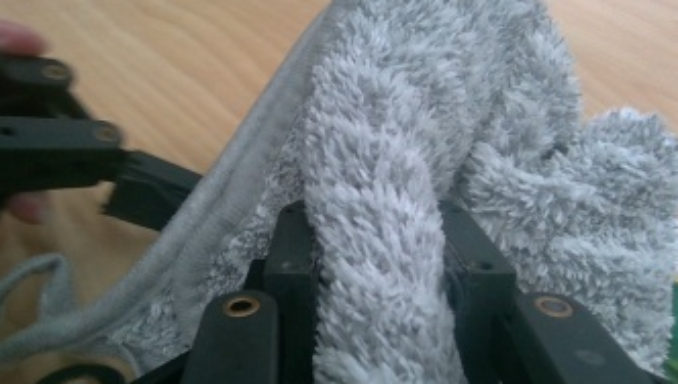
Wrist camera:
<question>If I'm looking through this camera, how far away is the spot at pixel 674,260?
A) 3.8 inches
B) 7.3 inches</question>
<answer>A</answer>
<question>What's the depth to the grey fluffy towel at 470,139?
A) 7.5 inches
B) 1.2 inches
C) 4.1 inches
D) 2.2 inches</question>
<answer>C</answer>
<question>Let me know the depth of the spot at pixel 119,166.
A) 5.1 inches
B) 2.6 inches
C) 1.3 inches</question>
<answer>A</answer>
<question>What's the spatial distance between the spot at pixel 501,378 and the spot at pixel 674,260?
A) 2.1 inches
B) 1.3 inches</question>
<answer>A</answer>
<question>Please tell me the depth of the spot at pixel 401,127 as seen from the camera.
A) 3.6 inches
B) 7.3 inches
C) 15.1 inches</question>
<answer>A</answer>
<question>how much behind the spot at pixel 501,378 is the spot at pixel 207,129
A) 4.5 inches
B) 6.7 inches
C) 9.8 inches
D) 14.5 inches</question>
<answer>A</answer>
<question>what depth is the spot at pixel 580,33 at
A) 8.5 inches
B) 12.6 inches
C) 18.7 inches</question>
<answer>A</answer>
